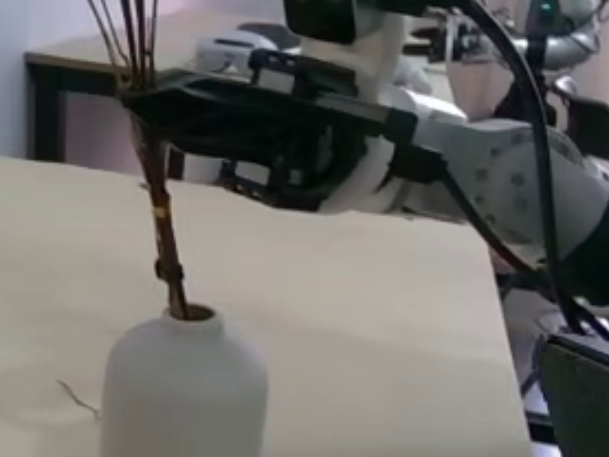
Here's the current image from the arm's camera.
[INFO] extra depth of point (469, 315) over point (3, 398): 212 millimeters
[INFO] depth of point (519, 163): 407 millimeters
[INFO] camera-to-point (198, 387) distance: 340 millimeters
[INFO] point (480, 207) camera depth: 414 millimeters
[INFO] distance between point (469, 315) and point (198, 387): 373 millimeters
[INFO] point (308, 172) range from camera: 367 millimeters
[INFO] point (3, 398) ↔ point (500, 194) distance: 282 millimeters
